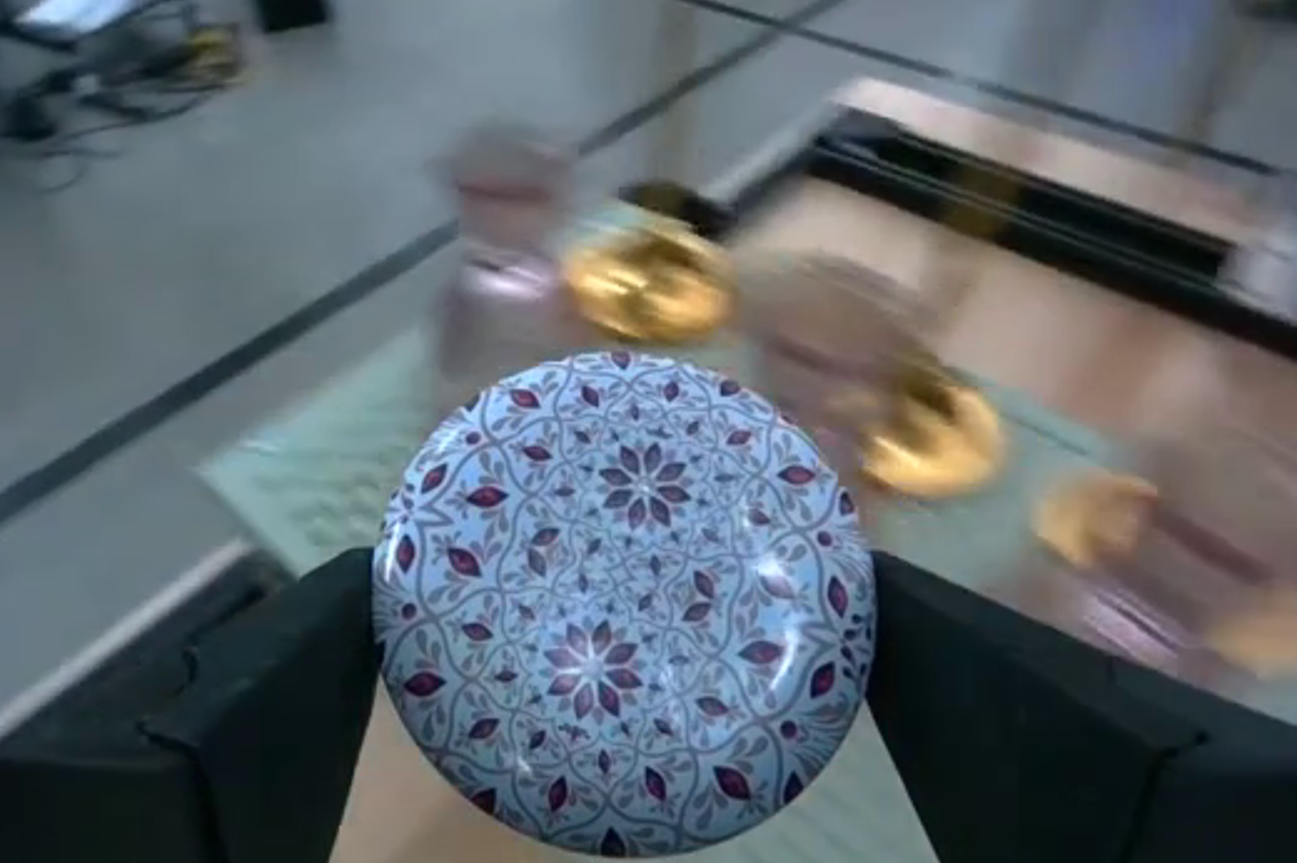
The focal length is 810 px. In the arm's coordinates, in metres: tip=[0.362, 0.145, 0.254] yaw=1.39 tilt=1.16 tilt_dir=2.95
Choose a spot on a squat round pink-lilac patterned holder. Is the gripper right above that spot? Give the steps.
Squat round pink-lilac patterned holder: pixel (624, 599)
Going straight down, the gripper lands at: (619, 584)
Offset right in the picture ≈ -0.001 m
Offset up in the picture ≈ -0.010 m
Picture right, in the arm's axes = (cos(yaw), sin(yaw)) = (cos(1.39), sin(1.39)) = (0.180, 0.984)
Picture up, in the arm's axes = (-sin(yaw), cos(yaw)) = (-0.984, 0.180)
Move = offset right * picture right + offset up * picture up = -0.001 * (0.180, 0.984) + (-0.010) * (-0.984, 0.180) = (0.010, -0.003) m
Goal = tip + move = (0.362, 0.145) + (0.010, -0.003) = (0.372, 0.142) m
Length of the move = sqrt(0.010^2 + (-0.003)^2) = 0.010 m
Lined up (within 0.02 m)? 0.010 < 0.02, so yes
